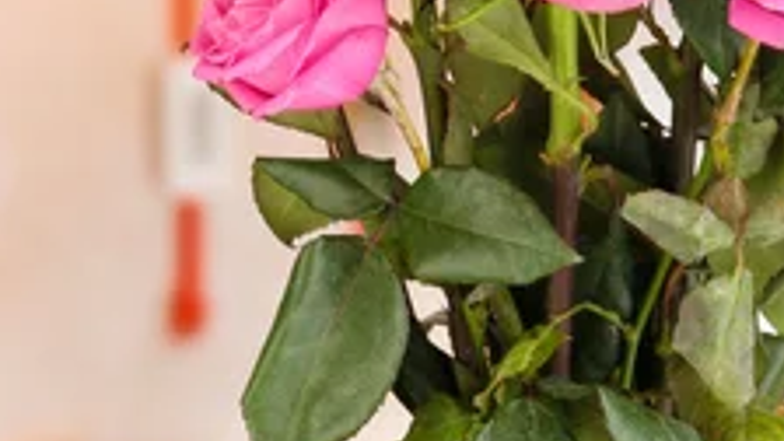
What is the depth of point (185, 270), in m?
1.32
